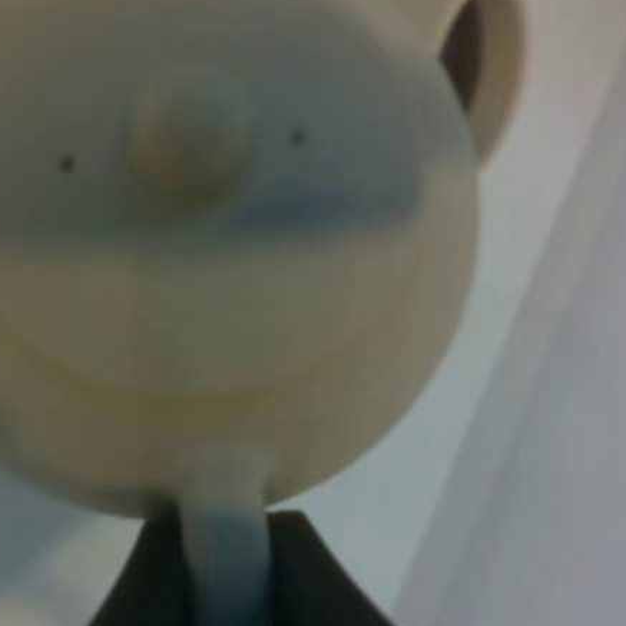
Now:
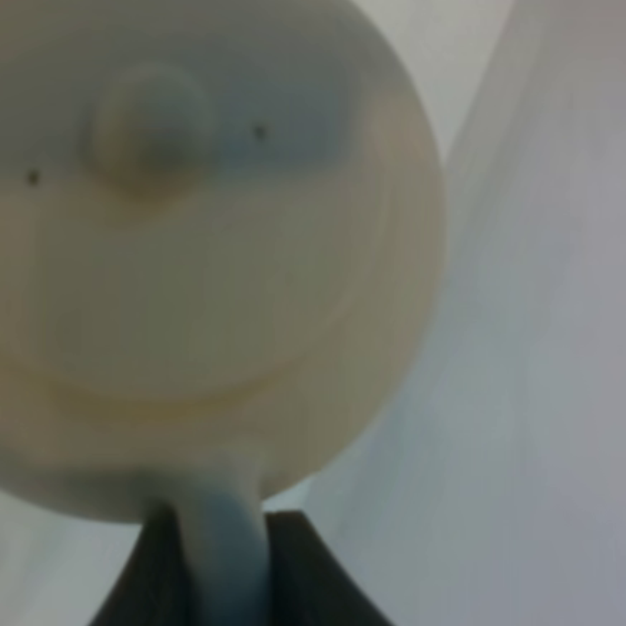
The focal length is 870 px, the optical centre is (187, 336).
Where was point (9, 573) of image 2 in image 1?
hidden
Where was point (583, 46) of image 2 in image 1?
out of view
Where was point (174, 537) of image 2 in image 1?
on the gripper
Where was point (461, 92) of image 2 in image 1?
[603, 82]
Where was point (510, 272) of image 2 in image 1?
out of view
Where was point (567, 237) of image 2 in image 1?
out of view
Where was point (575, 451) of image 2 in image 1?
out of view
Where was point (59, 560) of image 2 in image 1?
hidden
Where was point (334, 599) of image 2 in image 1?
on the gripper
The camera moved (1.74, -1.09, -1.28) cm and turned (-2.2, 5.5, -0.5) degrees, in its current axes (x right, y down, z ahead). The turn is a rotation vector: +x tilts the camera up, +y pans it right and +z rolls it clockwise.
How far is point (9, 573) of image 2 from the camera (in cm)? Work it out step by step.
Same point in image 1: hidden, so can't triangulate
Depth by eye ≈ 27.4 cm
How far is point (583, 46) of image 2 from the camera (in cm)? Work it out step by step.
Same point in image 1: out of view, so can't triangulate
Depth by eye ≈ 41.9 cm
